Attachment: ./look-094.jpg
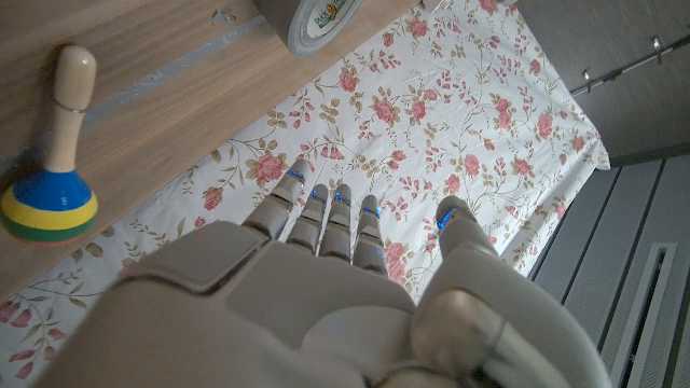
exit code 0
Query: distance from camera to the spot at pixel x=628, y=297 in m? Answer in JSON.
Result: {"result_m": 1.224}
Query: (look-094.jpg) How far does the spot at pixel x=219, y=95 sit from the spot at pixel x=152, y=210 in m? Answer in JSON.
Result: {"result_m": 0.268}
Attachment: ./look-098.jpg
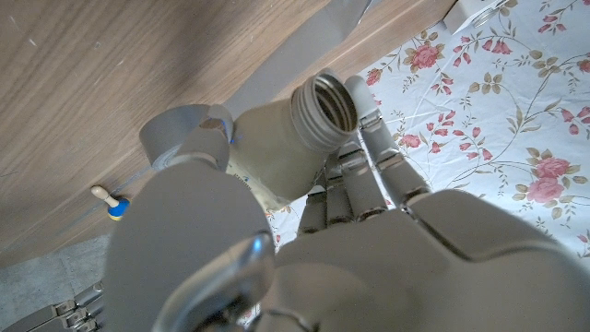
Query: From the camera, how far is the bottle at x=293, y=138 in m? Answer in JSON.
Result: {"result_m": 0.103}
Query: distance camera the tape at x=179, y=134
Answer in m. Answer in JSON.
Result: {"result_m": 0.294}
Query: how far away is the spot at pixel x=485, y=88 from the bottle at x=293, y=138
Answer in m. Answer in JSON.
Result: {"result_m": 0.621}
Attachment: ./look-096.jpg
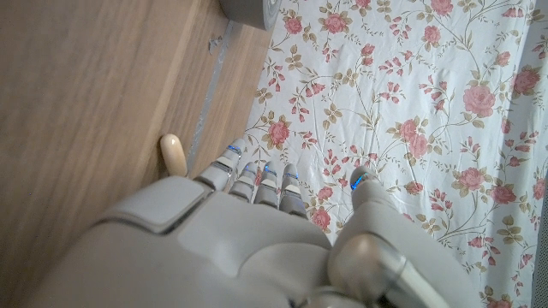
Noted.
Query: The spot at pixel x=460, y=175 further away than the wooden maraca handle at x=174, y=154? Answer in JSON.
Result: {"result": true}
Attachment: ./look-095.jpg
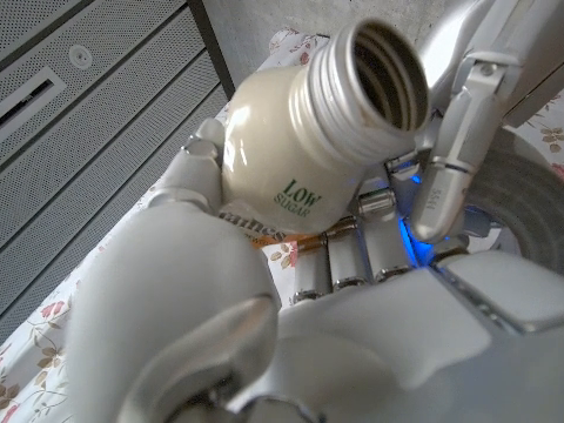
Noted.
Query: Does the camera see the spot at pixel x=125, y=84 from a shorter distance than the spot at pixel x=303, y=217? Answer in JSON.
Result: {"result": false}
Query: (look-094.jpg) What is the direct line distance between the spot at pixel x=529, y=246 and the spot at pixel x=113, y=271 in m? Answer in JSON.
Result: {"result_m": 1.054}
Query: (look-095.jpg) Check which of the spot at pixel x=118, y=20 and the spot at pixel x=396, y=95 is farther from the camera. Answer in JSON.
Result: {"result": "spot at pixel x=118, y=20"}
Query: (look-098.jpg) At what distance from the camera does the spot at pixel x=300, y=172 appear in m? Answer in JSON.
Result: {"result_m": 0.113}
